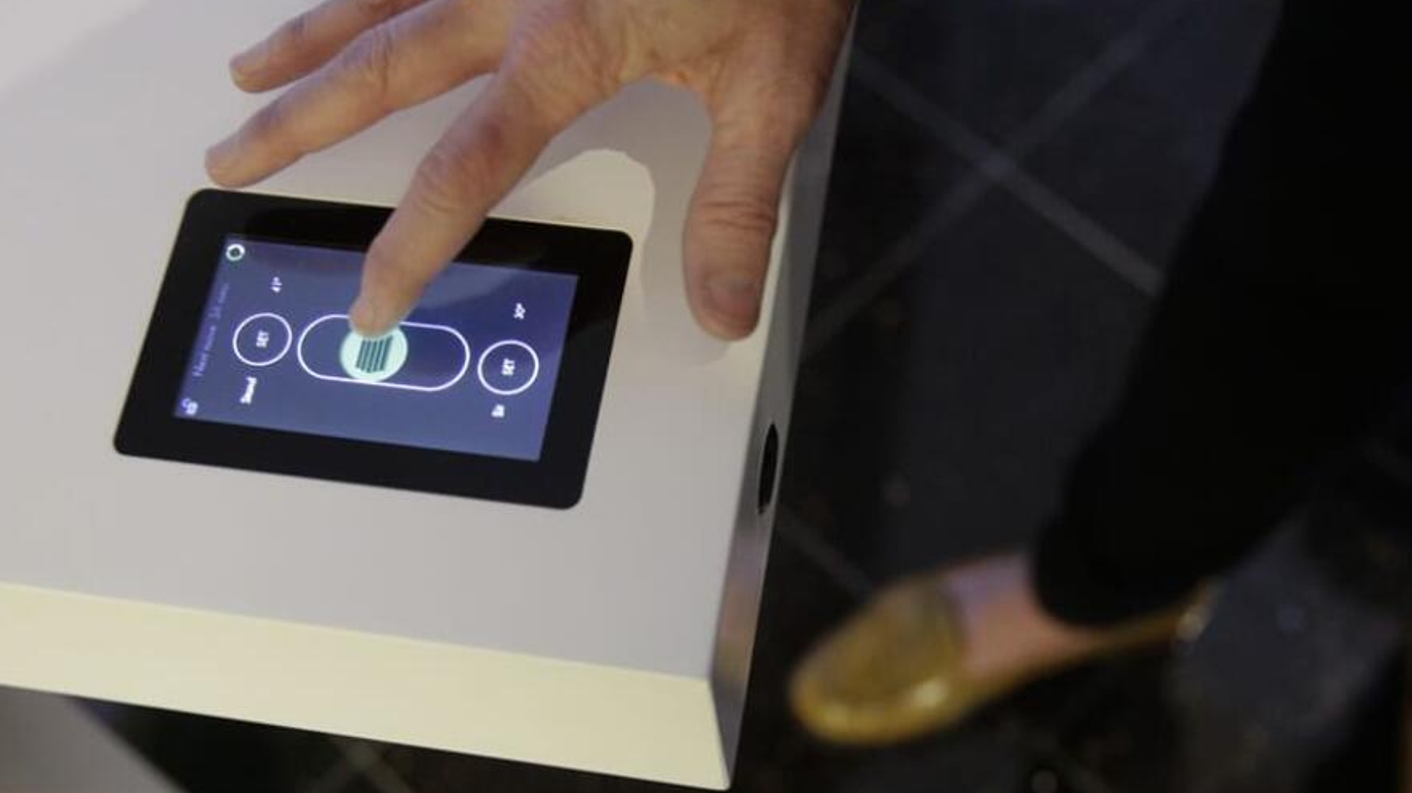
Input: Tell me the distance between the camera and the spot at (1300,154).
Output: 90.7 centimeters
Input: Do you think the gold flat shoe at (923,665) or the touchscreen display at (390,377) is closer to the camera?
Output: the touchscreen display
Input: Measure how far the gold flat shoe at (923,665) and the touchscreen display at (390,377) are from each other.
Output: 73.3 centimeters
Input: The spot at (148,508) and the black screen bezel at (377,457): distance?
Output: 6.7 centimeters
